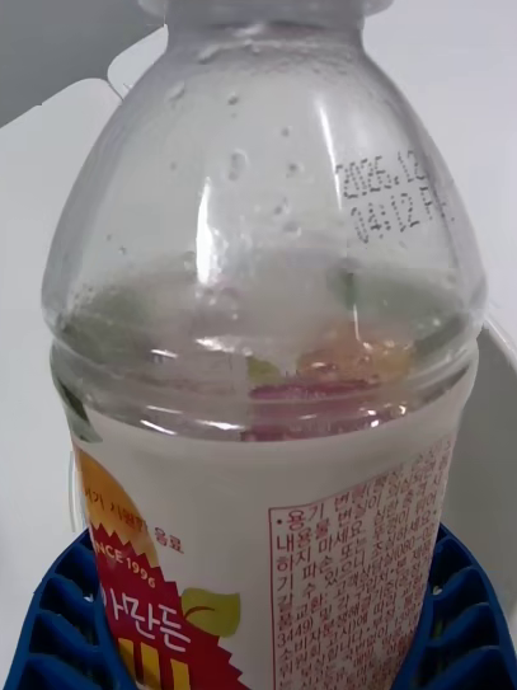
In terms of distance to the camera, which is greater: the surface at (18, 103) or the surface at (497, 393)?
The surface at (18, 103).

Judging from the image, how far is the surface at (497, 393) from the surface at (410, 67)?
Approx. 19.2 inches.

Could you estimate how far the surface at (18, 331) is from the camera?
Approx. 20.6 inches.

In this picture, how far from the camera is the surface at (5, 433)?
Approx. 18.8 inches.

Estimate how far from the lens the surface at (493, 215) is.
Approx. 19.1 inches.

What's the as-the-crow-flies distance from the surface at (18, 103) to the surface at (5, 433)?
Approx. 20.7 inches.

Say whether the surface at (410, 67) is located less than 11 inches from the camera that shot this. True or false?
False.

What's the distance from my viewpoint to the surface at (10, 339)?
Approx. 20.5 inches.

